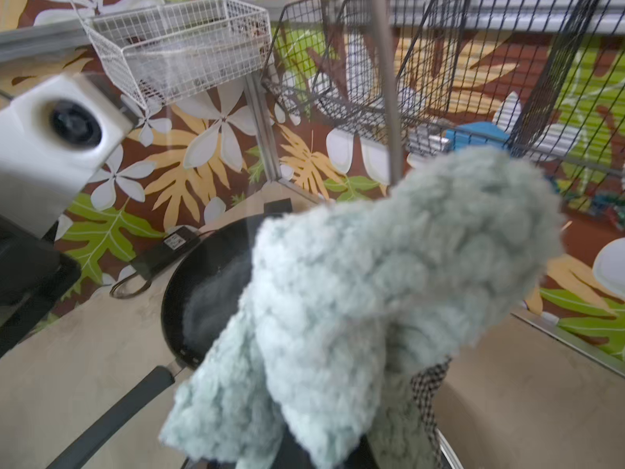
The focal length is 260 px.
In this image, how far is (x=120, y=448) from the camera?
1.267 feet

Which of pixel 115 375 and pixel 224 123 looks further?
pixel 224 123

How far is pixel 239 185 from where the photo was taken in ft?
2.638

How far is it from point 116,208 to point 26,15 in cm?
31.6

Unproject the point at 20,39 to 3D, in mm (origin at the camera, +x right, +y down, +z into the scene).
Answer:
(-427, -266, 397)

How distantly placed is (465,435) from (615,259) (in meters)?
0.292

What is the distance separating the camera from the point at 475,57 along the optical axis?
1.077ft

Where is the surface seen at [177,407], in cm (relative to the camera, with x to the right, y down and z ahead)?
(-3.6, 4.3, 7.1)

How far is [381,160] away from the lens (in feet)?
1.749

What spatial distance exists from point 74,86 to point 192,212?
65.3 centimetres

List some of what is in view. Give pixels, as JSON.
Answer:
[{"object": "cloth", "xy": [373, 283]}]

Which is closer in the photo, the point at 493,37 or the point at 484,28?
the point at 484,28

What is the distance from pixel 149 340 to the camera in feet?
1.631

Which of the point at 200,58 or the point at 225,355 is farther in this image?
the point at 200,58

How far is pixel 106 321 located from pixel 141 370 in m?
0.154

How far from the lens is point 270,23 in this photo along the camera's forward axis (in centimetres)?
51.5

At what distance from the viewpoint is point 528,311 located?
1.491 ft

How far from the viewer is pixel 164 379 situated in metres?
0.354
